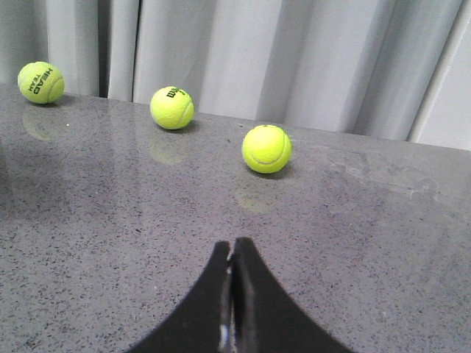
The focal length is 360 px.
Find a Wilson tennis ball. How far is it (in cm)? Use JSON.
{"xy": [41, 84], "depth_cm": 56.9}
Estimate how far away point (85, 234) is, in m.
0.342
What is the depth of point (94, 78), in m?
0.665
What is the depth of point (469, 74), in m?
0.638
